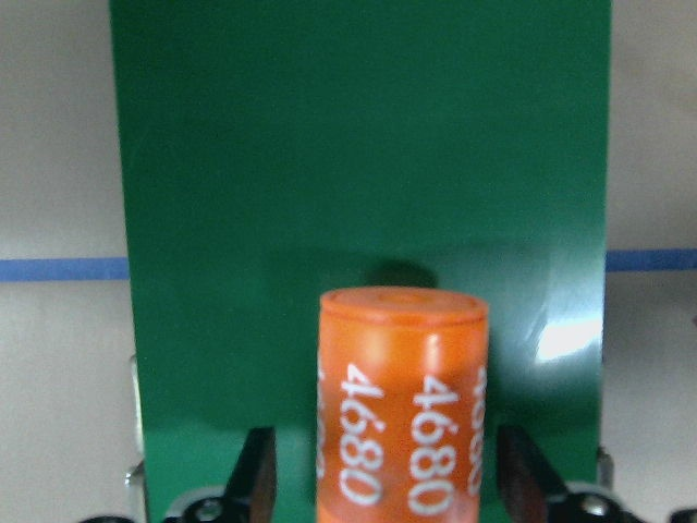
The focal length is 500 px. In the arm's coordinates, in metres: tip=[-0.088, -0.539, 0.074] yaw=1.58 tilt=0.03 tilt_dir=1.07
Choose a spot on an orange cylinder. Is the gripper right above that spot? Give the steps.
Orange cylinder: at (403, 404)
Spot straight below the gripper: (390, 444)
Error right in the image ≈ 0.000 m
Error up in the image ≈ 0.026 m
Image right, in the arm's axes = (cos(yaw), sin(yaw)) = (cos(1.58), sin(1.58)) = (-0.009, 1.000)
Image up, in the arm's axes = (-sin(yaw), cos(yaw)) = (-1.000, -0.009)
Move = error right * image right + error up * image up = 0.000 * (-0.009, 1.000) + 0.026 * (-1.000, -0.009) = (-0.026, 0.000) m
New position = tip + move = (-0.088, -0.539) + (-0.026, 0.000) = (-0.114, -0.539) m
Distance to move = sqrt((-0.026)^2 + 0.000^2) = 0.026 m
Lined up (within 0.02 m)? 0.026 >= 0.02, so no
